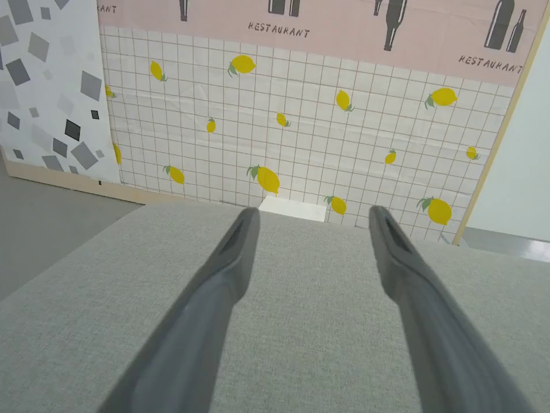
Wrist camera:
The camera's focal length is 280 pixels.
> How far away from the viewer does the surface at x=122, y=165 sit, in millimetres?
The depth is 1101 millimetres.
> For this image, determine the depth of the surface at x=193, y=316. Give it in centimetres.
I'd estimate 6.9 centimetres.
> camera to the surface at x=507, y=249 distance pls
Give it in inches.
Close to 37.8 inches.
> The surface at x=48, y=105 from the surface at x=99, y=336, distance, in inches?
approx 45.0 inches
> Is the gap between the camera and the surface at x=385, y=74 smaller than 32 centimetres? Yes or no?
no
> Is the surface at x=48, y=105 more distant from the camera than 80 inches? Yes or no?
no
